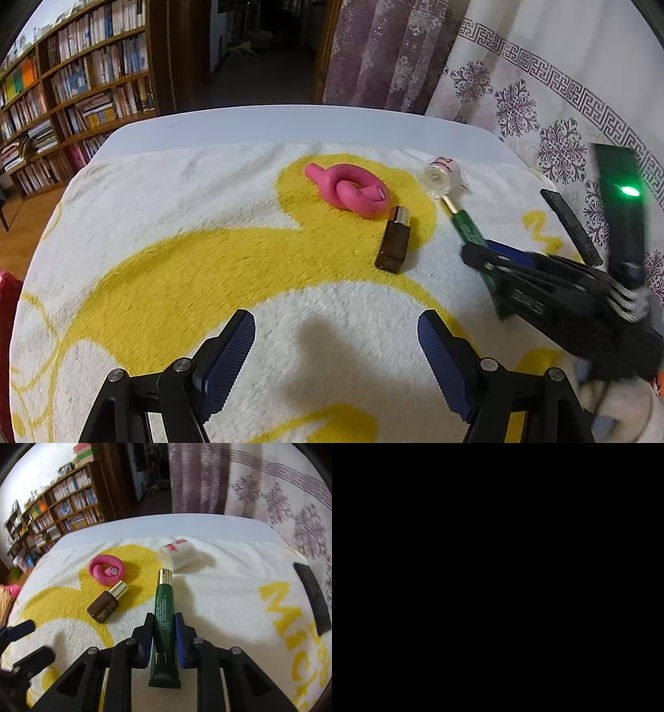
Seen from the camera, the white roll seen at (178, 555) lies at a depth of 16 centimeters.
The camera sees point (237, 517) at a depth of 31 centimeters.
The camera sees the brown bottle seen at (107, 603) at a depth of 14 centimeters.
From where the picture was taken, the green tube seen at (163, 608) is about 12 centimeters away.
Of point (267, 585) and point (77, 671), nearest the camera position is point (77, 671).
